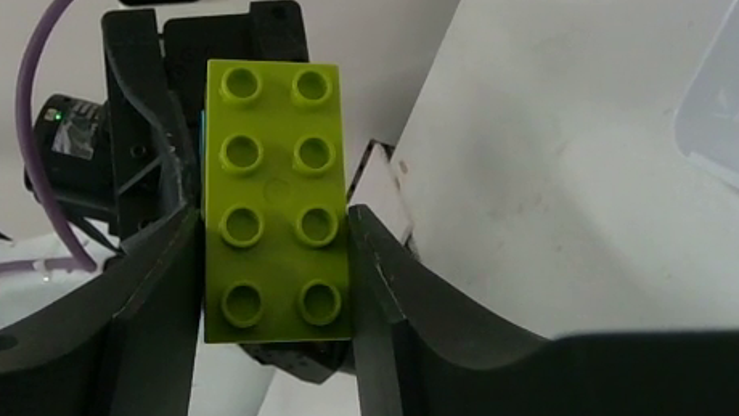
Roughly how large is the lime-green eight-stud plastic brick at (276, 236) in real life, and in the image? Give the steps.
True size ≈ 6.2 cm
Edge pixels: (274, 62), (278, 343)
Size in the image = √((278 − 274)² + (343 − 62)²) = 281 px
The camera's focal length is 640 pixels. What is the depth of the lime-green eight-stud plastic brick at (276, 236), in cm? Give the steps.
Depth = focal length × true size ÷ size in the image = 640 × 6.2 ÷ 281 = 14.1 cm
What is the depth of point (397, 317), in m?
0.08
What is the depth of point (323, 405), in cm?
66.4
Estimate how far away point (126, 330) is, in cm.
7.9
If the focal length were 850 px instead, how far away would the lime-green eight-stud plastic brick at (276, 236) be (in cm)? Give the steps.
Depth = focal length × true size ÷ size in the image = 850 × 6.2 ÷ 281 = 18.8 cm
